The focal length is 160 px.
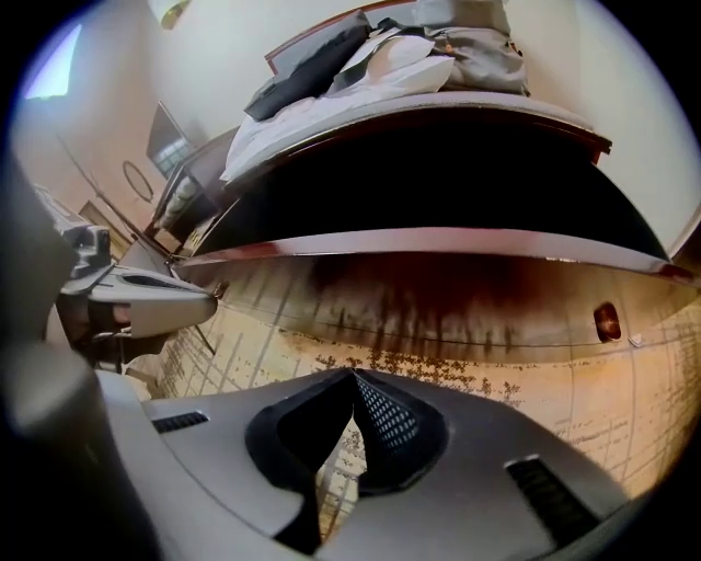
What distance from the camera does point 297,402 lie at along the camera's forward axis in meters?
0.06

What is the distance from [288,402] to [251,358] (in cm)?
72.0

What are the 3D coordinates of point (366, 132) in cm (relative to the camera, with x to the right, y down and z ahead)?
(2.8, -25.5, 21.4)

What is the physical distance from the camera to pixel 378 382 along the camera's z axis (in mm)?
83

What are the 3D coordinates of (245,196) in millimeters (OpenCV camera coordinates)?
(-294, -253, 390)

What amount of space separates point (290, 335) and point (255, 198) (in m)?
0.47

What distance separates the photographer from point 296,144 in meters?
0.26

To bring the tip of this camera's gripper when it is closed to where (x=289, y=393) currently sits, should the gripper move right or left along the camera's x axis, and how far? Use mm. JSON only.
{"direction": "left", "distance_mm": 20}

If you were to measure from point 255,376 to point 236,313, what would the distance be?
0.38 metres

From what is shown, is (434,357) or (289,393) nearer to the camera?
(289,393)

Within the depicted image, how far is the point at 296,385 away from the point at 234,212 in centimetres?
45.7

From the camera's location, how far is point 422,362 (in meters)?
0.40

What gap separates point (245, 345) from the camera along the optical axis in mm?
647

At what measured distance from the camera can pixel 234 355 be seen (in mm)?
647

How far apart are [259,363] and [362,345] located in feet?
1.42

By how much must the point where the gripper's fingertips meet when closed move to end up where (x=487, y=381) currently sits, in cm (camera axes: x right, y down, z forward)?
(35.3, 18.8, 20.0)

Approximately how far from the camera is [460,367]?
353 mm

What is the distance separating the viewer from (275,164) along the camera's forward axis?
30.2 centimetres

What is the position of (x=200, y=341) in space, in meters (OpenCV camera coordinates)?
(-0.947, 0.353, 0.812)

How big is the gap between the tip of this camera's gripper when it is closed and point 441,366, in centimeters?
39.6

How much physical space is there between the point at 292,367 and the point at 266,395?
0.54 meters

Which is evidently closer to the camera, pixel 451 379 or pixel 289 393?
pixel 289 393

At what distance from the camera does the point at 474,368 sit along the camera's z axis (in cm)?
33.8

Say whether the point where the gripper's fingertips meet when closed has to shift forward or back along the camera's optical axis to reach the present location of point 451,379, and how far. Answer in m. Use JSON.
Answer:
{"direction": "forward", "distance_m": 0.241}

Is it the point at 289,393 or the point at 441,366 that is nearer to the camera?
the point at 289,393
